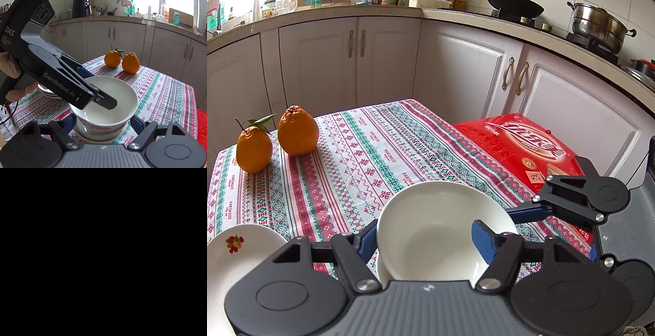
- depth of the surface at <40, 121>: 24 cm
- the white bowl at <124, 99> distance from lens: 17 cm
- farther of the surface at <102, 52> and the surface at <163, 100>: the surface at <102, 52>
- nearer the camera, the surface at <108, 82> or the surface at <142, 85>: the surface at <108, 82>
- the surface at <53, 29> depth: 153 cm
- the surface at <34, 84> depth from viewpoint: 12 cm
